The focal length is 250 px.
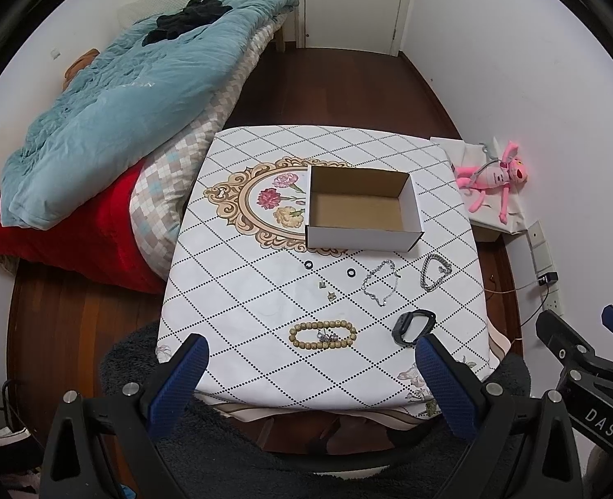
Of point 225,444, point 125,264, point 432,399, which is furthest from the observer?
point 125,264

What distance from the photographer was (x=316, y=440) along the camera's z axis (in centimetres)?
57.2

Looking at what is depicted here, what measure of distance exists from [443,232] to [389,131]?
1013mm

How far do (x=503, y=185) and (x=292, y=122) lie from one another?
3.476 feet

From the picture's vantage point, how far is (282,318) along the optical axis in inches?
14.37

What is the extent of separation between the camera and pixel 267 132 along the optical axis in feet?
1.78

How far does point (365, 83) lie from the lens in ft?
4.75

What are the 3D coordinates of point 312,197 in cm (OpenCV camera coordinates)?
(1.1, -9.5, 45.4)

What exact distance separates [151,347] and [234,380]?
0.528 feet

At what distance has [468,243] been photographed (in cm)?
41.6

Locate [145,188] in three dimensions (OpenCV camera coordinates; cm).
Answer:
(-33.2, -12.9, 43.3)

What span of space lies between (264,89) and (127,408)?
1742 millimetres

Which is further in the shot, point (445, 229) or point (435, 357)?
point (445, 229)

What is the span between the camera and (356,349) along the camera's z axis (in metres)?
0.34

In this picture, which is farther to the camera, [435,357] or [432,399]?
[432,399]

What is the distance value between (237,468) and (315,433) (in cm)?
49.4

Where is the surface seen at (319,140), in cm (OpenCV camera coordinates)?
(2.8, -24.5, 52.8)

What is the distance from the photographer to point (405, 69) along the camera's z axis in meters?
1.63

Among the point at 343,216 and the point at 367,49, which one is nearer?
the point at 343,216

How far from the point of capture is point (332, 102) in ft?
4.32

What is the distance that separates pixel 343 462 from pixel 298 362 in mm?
203

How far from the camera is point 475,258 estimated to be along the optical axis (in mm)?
402

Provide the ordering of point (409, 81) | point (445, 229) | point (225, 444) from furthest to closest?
point (409, 81)
point (445, 229)
point (225, 444)
